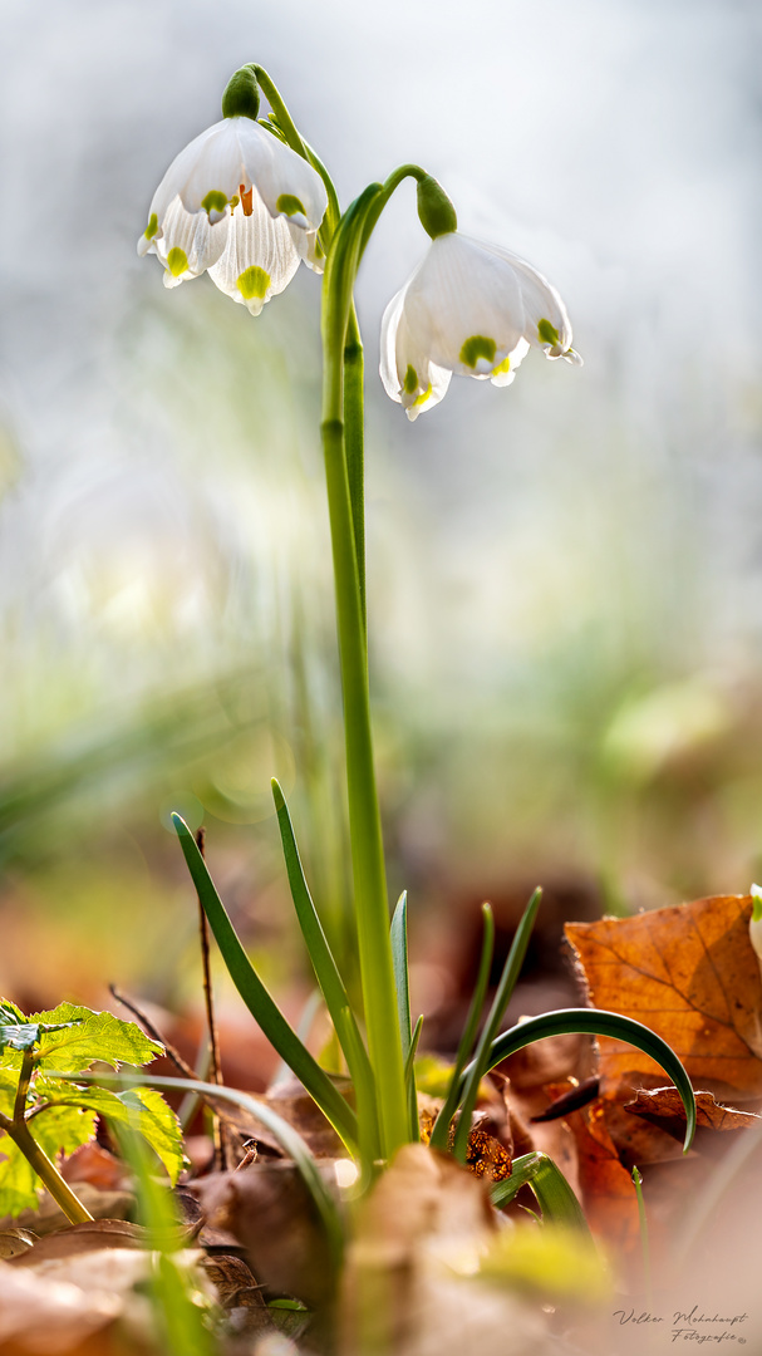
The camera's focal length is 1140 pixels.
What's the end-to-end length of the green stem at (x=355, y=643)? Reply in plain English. around 136 mm
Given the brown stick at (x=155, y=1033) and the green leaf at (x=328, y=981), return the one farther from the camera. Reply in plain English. The brown stick.
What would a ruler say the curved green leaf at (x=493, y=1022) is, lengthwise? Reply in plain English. It's 35 mm long.
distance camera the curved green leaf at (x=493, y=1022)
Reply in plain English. I'd say 142 mm.
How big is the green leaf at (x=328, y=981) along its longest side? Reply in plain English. It's about 52 mm long.
